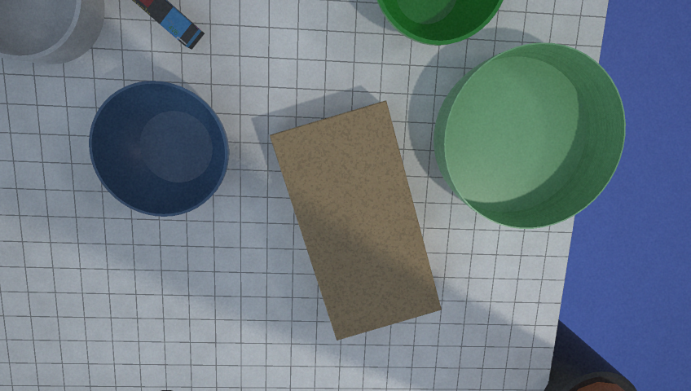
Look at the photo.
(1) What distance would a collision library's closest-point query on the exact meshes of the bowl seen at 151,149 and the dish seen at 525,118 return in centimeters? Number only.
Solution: 16
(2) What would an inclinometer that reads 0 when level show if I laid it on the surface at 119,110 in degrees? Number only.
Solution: 66
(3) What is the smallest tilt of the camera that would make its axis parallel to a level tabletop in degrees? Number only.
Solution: 79
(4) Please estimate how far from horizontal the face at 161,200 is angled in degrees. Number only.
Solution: 60
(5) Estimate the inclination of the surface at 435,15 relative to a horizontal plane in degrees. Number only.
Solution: 0
